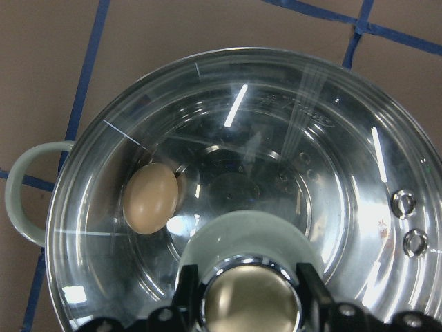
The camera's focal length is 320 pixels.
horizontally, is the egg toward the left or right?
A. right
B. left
B. left
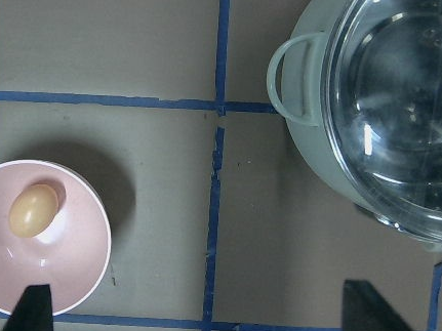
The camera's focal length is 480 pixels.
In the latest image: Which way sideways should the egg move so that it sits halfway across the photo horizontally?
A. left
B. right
B. right
